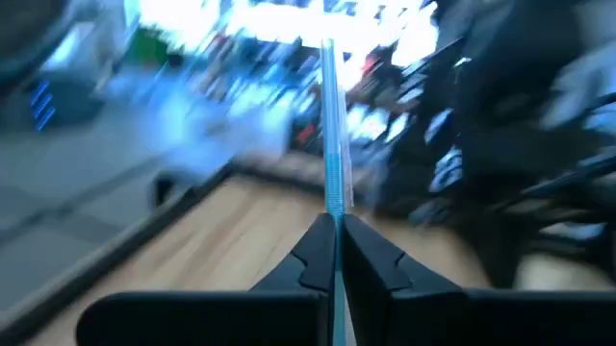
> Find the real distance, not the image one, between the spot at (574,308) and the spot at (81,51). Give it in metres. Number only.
4.15
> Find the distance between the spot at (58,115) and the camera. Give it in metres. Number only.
2.86
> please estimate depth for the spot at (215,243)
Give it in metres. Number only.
0.48
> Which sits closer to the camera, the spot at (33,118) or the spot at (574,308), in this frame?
spot at (574,308)
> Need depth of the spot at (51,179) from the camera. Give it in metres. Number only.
2.13
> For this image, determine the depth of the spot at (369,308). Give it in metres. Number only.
0.07
